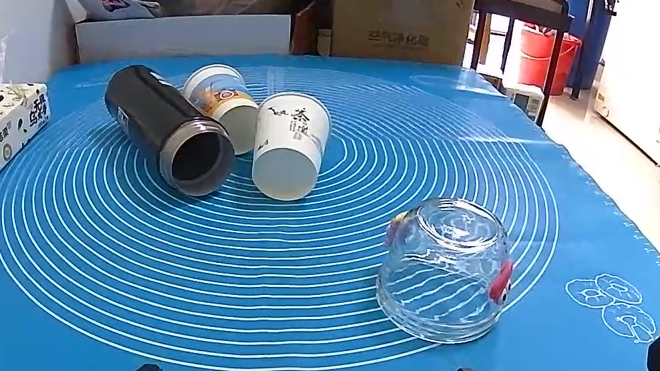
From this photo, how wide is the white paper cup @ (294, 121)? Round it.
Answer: roughly 5 centimeters
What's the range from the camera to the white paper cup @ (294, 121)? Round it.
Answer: roughly 39 centimeters
